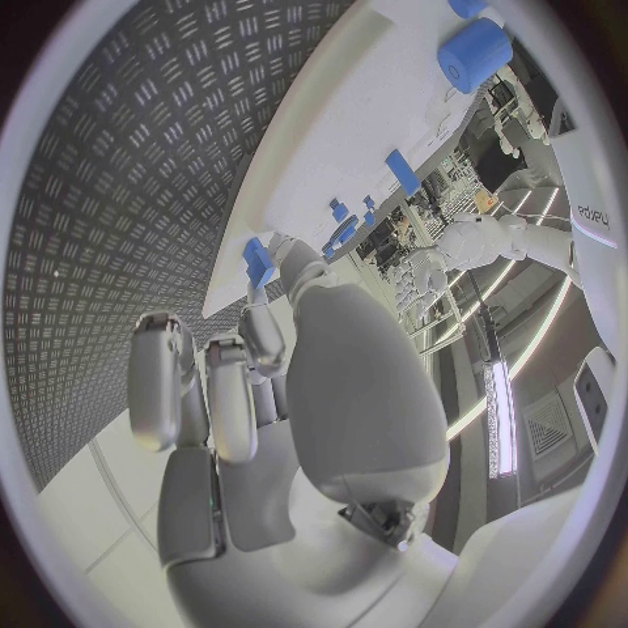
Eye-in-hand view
### What's the distance to the spot at (175, 221) from the camera position (inches)?
2.8 in.

### Which is closer to where the photo was taken from, the spot at (204, 312) or the spot at (428, 207)?
The spot at (204, 312).

### The spot at (280, 160) — depth (inches)?
3.0 in.

### Is the spot at (242, 186) set back farther from the camera than the spot at (187, 315)? Answer yes or no.
No.

### The spot at (383, 238) is how far from the camera (inches)?
74.8 in.

### Length of the straight line joining the spot at (428, 207) and the spot at (204, 312) (inches)?
39.0 in.

